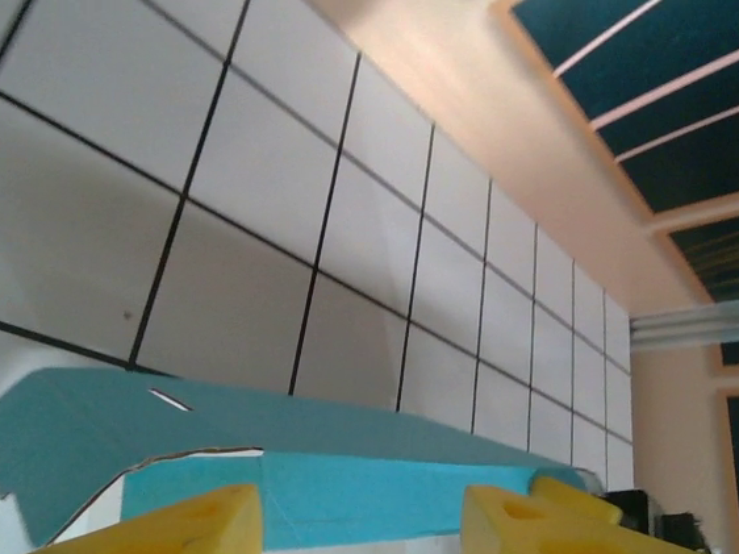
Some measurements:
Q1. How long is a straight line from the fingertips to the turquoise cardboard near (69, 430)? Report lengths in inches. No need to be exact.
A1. I estimate 4 inches.

